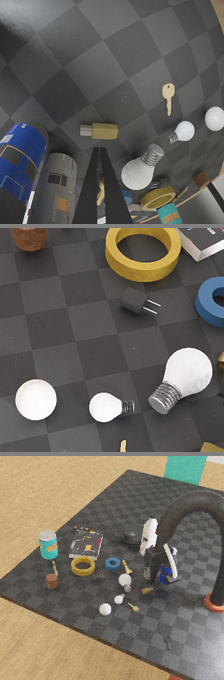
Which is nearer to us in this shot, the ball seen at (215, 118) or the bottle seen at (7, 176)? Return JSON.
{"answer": "bottle"}
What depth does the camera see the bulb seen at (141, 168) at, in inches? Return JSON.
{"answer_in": 6.4}
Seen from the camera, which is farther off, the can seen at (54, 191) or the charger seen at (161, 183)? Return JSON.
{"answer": "charger"}
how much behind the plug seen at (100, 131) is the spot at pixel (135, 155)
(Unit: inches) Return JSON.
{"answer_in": 1.9}
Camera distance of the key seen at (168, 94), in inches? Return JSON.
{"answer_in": 6.2}
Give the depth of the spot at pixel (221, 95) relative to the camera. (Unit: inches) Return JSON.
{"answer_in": 7.3}
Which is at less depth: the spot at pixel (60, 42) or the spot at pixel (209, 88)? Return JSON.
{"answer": "spot at pixel (60, 42)"}
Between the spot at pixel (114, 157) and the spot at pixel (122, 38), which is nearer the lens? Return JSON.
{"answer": "spot at pixel (122, 38)"}
